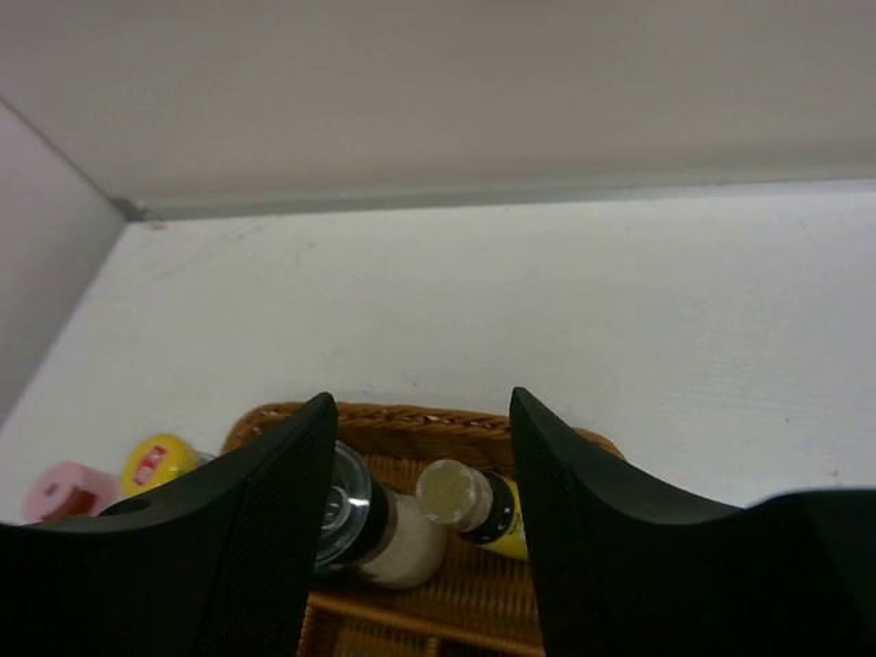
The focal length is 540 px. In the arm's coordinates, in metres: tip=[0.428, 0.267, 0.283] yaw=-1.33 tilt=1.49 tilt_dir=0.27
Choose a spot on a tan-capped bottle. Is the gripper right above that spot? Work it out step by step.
Tan-capped bottle: pixel (463, 496)
Where the gripper would land: (546, 578)
Offset right in the image ≈ -0.014 m
Offset up in the image ≈ 0.006 m
Image right, in the arm's axes = (cos(yaw), sin(yaw)) = (cos(-1.33), sin(-1.33)) = (0.238, -0.971)
Image up, in the arm's axes = (-sin(yaw), cos(yaw)) = (0.971, 0.238)
Move = offset right × image right + offset up × image up = -0.014 × (0.238, -0.971) + 0.006 × (0.971, 0.238) = (0.002, 0.015) m
New position = tip + move = (0.428, 0.267) + (0.002, 0.015) = (0.430, 0.282) m
Distance to move = √(0.002² + 0.015²) = 0.015 m
Lined up (within 0.02 m)? 0.015 < 0.02, so yes
